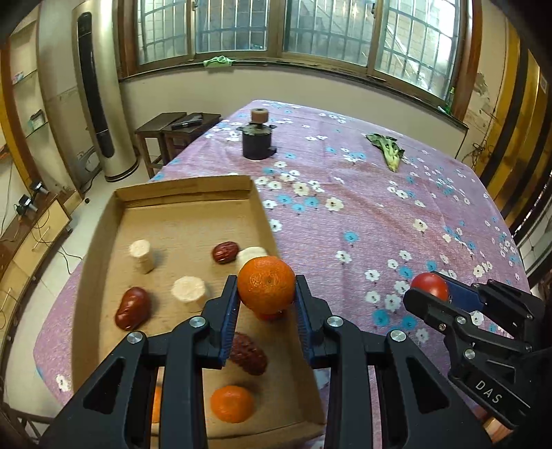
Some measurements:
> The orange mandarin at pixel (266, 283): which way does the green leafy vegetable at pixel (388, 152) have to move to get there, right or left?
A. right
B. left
B
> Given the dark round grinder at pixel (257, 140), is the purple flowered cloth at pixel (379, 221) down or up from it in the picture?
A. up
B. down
B
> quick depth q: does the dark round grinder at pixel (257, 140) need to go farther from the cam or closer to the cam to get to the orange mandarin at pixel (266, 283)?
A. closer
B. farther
A
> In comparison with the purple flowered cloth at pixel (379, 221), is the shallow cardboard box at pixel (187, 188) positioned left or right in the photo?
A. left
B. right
A
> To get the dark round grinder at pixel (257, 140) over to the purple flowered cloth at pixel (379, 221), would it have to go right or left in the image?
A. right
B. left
A
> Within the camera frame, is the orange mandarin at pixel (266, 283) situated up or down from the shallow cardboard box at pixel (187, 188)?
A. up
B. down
B
